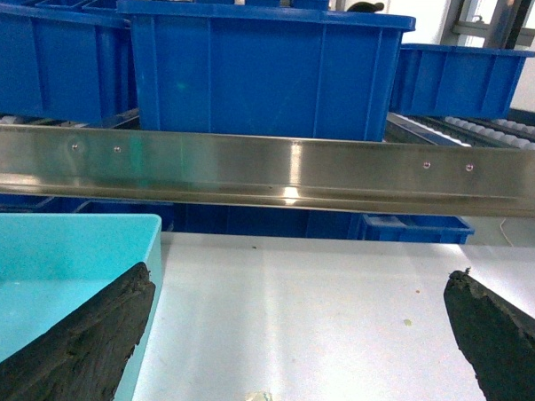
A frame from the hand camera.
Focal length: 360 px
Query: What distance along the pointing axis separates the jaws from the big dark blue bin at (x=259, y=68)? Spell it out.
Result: Thirty-eight centimetres
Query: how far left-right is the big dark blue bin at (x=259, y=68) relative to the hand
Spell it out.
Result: Left by two centimetres
